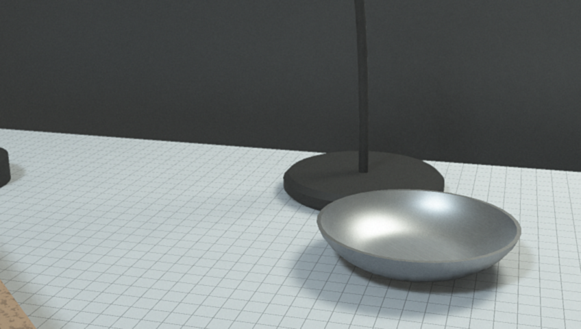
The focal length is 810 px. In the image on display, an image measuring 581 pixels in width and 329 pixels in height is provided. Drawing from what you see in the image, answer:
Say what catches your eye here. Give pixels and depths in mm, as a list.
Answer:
- bowl (418, 234): 621 mm

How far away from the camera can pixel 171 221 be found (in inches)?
26.14

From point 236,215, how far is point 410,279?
197 mm

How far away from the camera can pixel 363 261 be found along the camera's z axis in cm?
52.6

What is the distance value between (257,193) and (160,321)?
247mm

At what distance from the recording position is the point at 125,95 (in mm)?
1035

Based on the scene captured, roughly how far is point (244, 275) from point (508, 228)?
0.191 metres

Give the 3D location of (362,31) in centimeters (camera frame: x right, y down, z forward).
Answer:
(6.1, -11.3, 68.6)

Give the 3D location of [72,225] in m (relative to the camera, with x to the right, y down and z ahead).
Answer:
(-0.177, 0.049, 0.656)

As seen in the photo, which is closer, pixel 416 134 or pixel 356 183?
pixel 356 183

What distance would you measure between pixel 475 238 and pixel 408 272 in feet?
0.342

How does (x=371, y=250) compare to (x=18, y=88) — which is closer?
(x=371, y=250)

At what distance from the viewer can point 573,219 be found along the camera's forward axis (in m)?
0.664

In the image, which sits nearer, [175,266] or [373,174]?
[175,266]

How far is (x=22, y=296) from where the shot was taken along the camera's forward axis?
1.746ft

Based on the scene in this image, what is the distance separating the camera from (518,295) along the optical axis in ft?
1.742

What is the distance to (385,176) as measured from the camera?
718 mm

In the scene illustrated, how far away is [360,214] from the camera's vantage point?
2.050 ft
